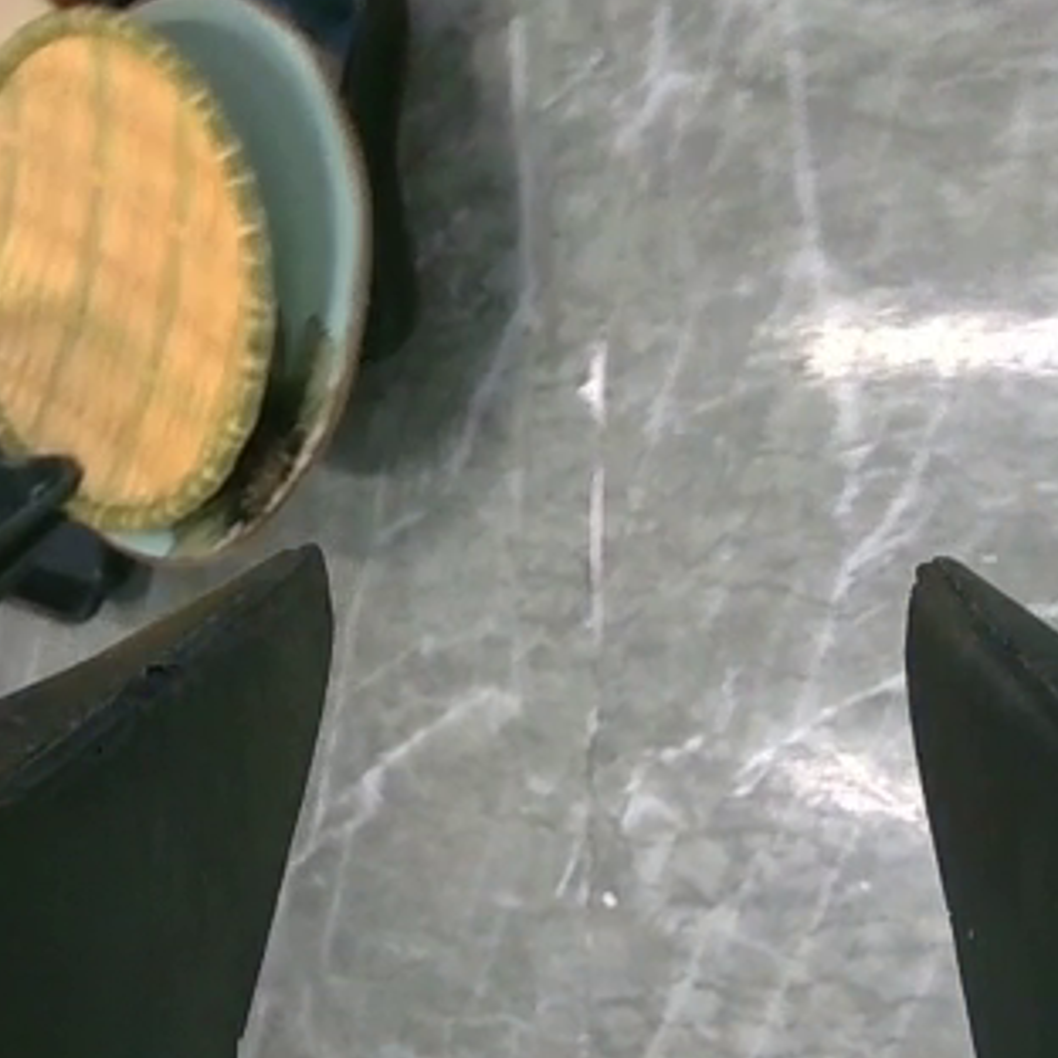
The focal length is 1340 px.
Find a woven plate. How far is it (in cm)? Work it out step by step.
Location: (106, 232)
Edges: (81, 8), (130, 527)
Span in pixels = √((130 - 81)² + (527 - 8)²) = 521 px
Physical span ≈ 17.7 cm
Distance = focal length × physical span / span in pixels = 1340 × 17.7 / 521 = 45.5 cm
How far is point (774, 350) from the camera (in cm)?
37.3
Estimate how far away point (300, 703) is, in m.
0.136
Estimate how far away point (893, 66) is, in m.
0.346
